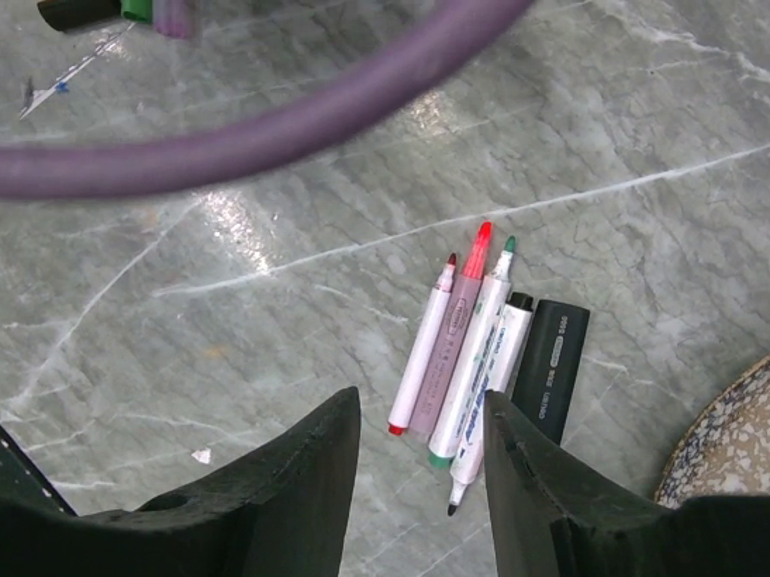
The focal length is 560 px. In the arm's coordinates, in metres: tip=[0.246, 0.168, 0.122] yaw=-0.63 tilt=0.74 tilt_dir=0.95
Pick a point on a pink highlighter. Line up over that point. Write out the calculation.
Pink highlighter: at (466, 287)
Spot straight below the gripper: (431, 345)
Error right in the image ≈ 0.016 m
Error up in the image ≈ 0.026 m
Image right, in the arm's axes = (cos(yaw), sin(yaw)) = (cos(-0.63), sin(-0.63)) = (0.808, -0.589)
Image up, in the arm's axes = (-sin(yaw), cos(yaw)) = (0.589, 0.808)
Move = error right × image right + error up × image up = 0.016 × (0.808, -0.589) + 0.026 × (0.589, 0.808) = (0.028, 0.012) m
New position = tip + move = (0.246, 0.168) + (0.028, 0.012) = (0.274, 0.180) m
Length of the move = √(0.028² + 0.012²) = 0.030 m
Lined up already (within 0.02 m)? 0.030 ≥ 0.02, so no
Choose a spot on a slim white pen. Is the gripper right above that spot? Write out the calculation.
Slim white pen: at (417, 365)
Spot straight below the gripper: (431, 345)
Error right in the image ≈ -0.007 m
Error up in the image ≈ -0.010 m
Image right, in the arm's axes = (cos(yaw), sin(yaw)) = (cos(-0.63), sin(-0.63)) = (0.808, -0.589)
Image up, in the arm's axes = (-sin(yaw), cos(yaw)) = (0.589, 0.808)
Move = error right × image right + error up × image up = -0.007 × (0.808, -0.589) + (-0.010) × (0.589, 0.808) = (-0.012, -0.004) m
New position = tip + move = (0.246, 0.168) + (-0.012, -0.004) = (0.234, 0.164) m
Length of the move = √((-0.012)² + (-0.004)²) = 0.013 m
Lined up (within 0.02 m)? 0.013 < 0.02, so yes
